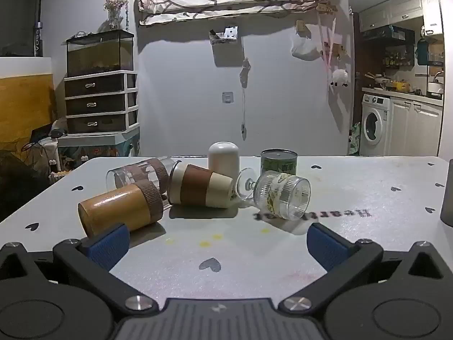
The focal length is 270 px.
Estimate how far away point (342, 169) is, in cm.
65.8
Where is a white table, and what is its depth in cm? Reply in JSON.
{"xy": [363, 188], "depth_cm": 54.3}
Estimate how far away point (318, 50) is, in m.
1.20
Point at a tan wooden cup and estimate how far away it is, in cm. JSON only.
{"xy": [118, 209], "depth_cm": 36.5}
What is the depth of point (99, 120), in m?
1.16
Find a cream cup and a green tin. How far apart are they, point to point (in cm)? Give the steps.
Cream cup: at (224, 157), depth: about 50.4 cm
Green tin: at (278, 161), depth: about 49.3 cm
Difference across the image: about 10.0 cm
Depth difference = 50.4 - 49.3 = 1.1 cm
Total distance = sqrt(difference across the image^2 + depth difference^2) = sqrt(10.0^2 + 1.1^2) = 10.1 cm
